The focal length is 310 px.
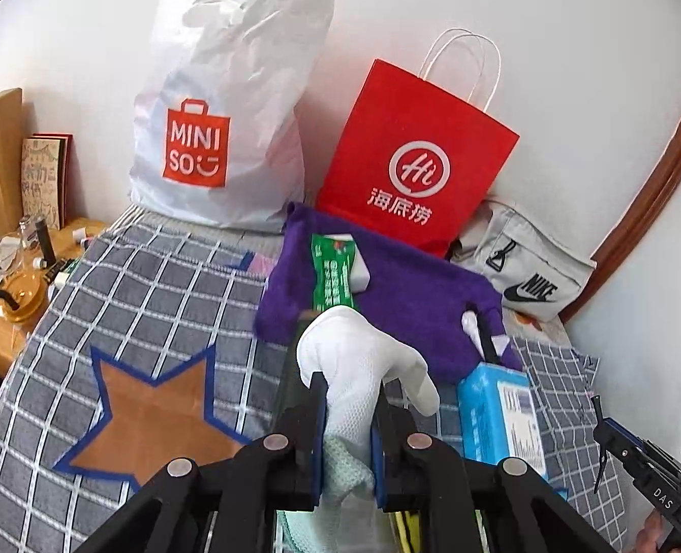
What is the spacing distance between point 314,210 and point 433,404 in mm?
344

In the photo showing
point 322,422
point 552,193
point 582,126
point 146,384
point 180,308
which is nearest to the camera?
point 322,422

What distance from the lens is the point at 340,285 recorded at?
362mm

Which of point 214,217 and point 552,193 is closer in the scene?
point 214,217

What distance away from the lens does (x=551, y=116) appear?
0.431m

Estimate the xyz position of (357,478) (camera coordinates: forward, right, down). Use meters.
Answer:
(0.076, 0.005, 0.057)

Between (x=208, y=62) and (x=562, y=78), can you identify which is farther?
(x=562, y=78)

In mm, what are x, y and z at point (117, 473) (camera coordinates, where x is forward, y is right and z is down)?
(162, -179, 150)

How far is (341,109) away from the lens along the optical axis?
45.2 cm

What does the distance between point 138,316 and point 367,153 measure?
341 mm

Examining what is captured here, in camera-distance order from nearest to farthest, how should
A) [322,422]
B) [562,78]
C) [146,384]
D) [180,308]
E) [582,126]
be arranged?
[322,422] < [146,384] < [180,308] < [562,78] < [582,126]

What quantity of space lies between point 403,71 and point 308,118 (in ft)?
0.630

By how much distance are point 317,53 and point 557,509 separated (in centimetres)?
37.2

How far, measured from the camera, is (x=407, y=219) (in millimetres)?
459

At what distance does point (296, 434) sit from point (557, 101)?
0.650 m

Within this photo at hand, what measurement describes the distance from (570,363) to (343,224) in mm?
541

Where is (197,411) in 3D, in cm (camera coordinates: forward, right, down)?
(23.2, -12.5, 11.4)

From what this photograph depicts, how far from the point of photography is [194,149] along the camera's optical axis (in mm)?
298

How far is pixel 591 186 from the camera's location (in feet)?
1.693

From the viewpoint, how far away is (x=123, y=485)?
15.8 centimetres

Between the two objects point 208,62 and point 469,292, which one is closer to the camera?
point 208,62

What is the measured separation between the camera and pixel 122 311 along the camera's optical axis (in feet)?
0.876

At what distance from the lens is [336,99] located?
0.441m
